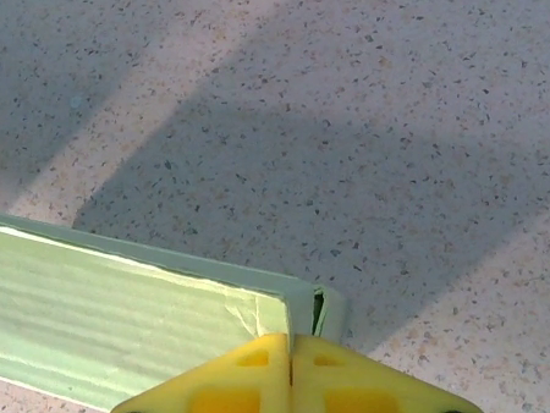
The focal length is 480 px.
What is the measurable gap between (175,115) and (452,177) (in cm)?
14.5

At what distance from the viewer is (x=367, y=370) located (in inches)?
2.97

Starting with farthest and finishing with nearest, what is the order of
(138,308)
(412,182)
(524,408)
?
(412,182)
(524,408)
(138,308)

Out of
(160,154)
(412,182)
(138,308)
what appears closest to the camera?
(138,308)

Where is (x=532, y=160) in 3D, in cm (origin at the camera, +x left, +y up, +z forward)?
(-11.7, 2.1, 21.4)

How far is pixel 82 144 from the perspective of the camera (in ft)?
0.863

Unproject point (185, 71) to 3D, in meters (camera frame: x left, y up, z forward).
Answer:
(0.050, 0.075, 0.262)

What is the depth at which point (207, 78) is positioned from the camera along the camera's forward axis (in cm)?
25.9

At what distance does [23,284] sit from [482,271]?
0.176 metres

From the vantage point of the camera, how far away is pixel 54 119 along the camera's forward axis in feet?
0.890

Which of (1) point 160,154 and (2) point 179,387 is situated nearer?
(2) point 179,387

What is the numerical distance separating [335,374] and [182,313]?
0.042m

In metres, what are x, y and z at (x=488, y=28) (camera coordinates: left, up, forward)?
(-0.108, 0.090, 0.234)

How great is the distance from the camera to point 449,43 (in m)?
0.236

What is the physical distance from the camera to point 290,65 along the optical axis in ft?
0.822

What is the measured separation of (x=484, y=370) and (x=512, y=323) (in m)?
0.023

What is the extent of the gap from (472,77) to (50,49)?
240 millimetres

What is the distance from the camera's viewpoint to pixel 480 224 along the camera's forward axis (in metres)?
0.212

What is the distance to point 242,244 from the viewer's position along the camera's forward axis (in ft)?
0.757

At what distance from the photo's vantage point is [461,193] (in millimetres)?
217

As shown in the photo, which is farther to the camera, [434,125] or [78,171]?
[78,171]

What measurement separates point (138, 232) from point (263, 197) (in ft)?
0.216
